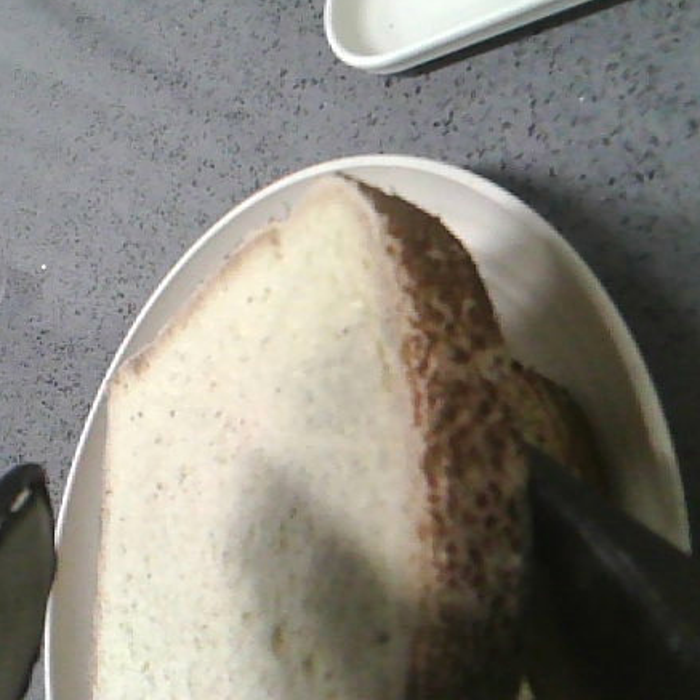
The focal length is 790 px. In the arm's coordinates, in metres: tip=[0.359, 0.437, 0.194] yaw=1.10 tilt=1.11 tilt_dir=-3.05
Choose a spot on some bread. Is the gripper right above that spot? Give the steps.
Bread: pixel (316, 524)
Going straight down, the gripper lands at: (282, 513)
Error right in the image ~ 0.010 m
Error up in the image ~ -0.004 m
Image right, in the arm's axes = (cos(yaw), sin(yaw)) = (cos(1.10), sin(1.10)) = (0.454, 0.891)
Image up, in the arm's axes = (-sin(yaw), cos(yaw)) = (-0.891, 0.454)
Move = error right * image right + error up * image up = 0.010 * (0.454, 0.891) + (-0.004) * (-0.891, 0.454) = (0.008, 0.007) m
Target = tip + move = (0.359, 0.437) + (0.008, 0.007) = (0.367, 0.444) m
Length of the move = sqrt(0.008**2 + 0.007**2) = 0.011 m
Lined up (within 0.02 m)? 0.011 < 0.02, so yes
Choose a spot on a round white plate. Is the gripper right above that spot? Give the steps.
Round white plate: pixel (564, 327)
Going straight down, the gripper lands at: (282, 513)
Error right in the image ~ 0.020 m
Error up in the image ~ 0.042 m
Image right, in the arm's axes = (cos(yaw), sin(yaw)) = (cos(1.10), sin(1.10)) = (0.454, 0.891)
Image up, in the arm's axes = (-sin(yaw), cos(yaw)) = (-0.891, 0.454)
Move = error right * image right + error up * image up = 0.020 * (0.454, 0.891) + 0.042 * (-0.891, 0.454) = (-0.028, 0.037) m
Target = tip + move = (0.359, 0.437) + (-0.028, 0.037) = (0.331, 0.474) m
Length of the move = sqrt((-0.028)**2 + 0.037**2) = 0.046 m
Lined up (within 0.02 m)? 0.046 >= 0.02, so no
